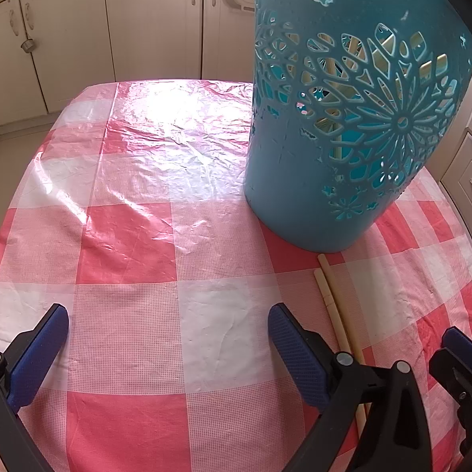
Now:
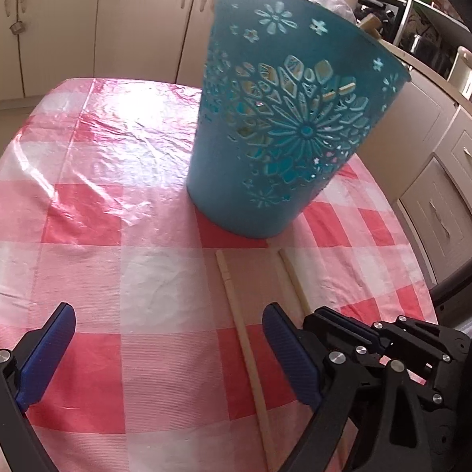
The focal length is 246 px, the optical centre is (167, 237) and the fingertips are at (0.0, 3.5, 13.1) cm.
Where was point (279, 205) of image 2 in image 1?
[361, 214]
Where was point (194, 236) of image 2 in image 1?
[264, 260]
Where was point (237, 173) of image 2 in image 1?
[317, 179]
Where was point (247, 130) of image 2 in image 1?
[330, 124]
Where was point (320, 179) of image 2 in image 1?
[407, 180]
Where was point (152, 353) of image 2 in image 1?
[224, 411]
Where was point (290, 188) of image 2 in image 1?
[377, 194]
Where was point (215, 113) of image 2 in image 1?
[283, 104]
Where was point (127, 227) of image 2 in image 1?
[182, 255]
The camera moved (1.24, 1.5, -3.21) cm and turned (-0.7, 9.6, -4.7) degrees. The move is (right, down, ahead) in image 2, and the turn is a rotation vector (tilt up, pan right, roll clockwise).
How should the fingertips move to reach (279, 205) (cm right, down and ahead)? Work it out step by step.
In image 1: (361, 214)
Lens distortion: too large to triangulate
Depth ≈ 14.4 cm
Right of the camera ≈ 7.1 cm
Down from the camera ≈ -2.0 cm
Offset = (right, down, depth) - fingertips = (7.1, -2.0, 14.4) - (0.0, 3.5, 13.1) = (7.1, -5.5, 1.3) cm
If I closed now, would that point be between the fingertips? no
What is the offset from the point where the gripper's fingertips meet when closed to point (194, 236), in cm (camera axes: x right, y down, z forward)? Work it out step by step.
In image 1: (264, 260)
Lens distortion: small
With the camera's turn undone = (264, 260) rotated by (0.7, -9.6, 4.7) degrees = (217, 262)
Shift in y = 262 - 236 = 26 px
Pixels from centre = 262 - 237 = 25 px
Depth = (focal length * move down - pixels from centre * move ahead) / shift = (246 * 1.5 - 25 * (-3.21)) / 26 = (369 - (-80.25)) / 26 = 449.25 / 26 = 17.3 cm
Right of the camera = (x - centre x) * depth / focal length = (194 - 167) * 17.3 / 246 = 1.9 cm
Down from the camera = (y - centre y) * depth / focal length = (236 - 237) * 17.3 / 246 = -0.1 cm
Offset = (right, down, depth) - fingertips = (1.9, -0.1, 17.3) - (0.0, 3.5, 13.1) = (1.9, -3.6, 4.2) cm
If I closed now, would that point be between the fingertips? no
